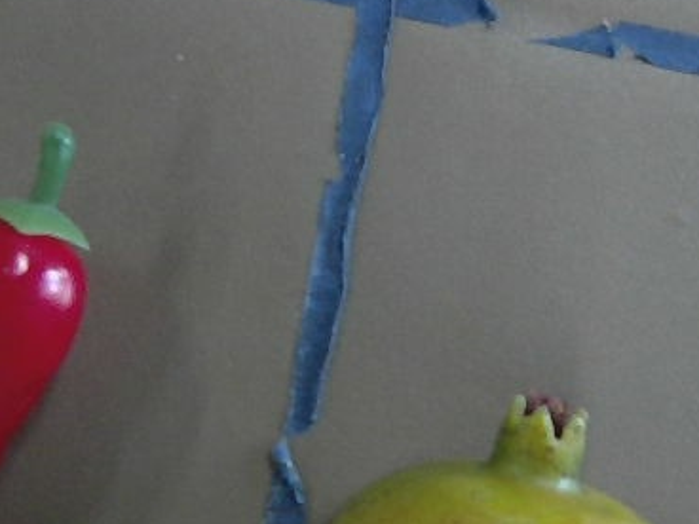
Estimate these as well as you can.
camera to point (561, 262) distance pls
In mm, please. 206 mm.
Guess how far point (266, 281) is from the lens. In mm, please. 201 mm.
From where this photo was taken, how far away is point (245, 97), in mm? 204 mm.
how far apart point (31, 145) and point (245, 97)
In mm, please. 49 mm.
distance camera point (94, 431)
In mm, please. 196 mm.
